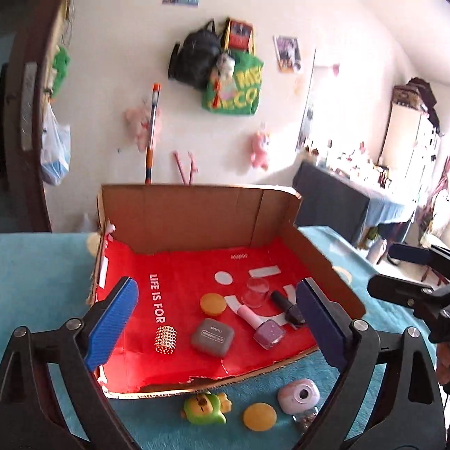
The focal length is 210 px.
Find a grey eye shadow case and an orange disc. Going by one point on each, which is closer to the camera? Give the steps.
Grey eye shadow case: at (212, 336), depth ≈ 23.6 cm
Orange disc: at (213, 304), depth ≈ 28.4 cm
Compare the depths: 23.6 < 28.4
Closer to the camera: grey eye shadow case
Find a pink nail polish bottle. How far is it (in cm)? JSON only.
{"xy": [262, 327], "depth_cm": 26.0}
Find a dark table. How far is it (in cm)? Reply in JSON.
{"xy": [338, 207], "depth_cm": 120.1}
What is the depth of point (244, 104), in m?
1.036
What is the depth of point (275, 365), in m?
0.193
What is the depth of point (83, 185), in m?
1.109
